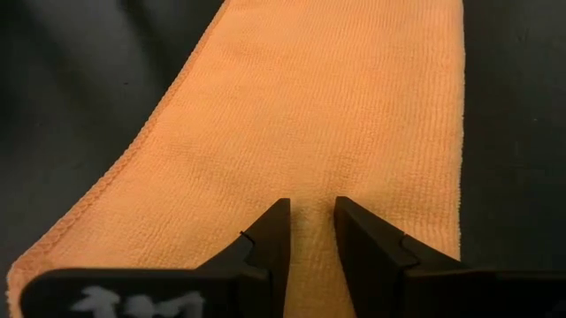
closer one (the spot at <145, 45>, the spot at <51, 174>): The spot at <51, 174>.
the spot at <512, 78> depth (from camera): 12.1 cm.
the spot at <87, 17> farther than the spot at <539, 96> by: 6.9 cm.
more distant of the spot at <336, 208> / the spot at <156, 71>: The spot at <156, 71>.
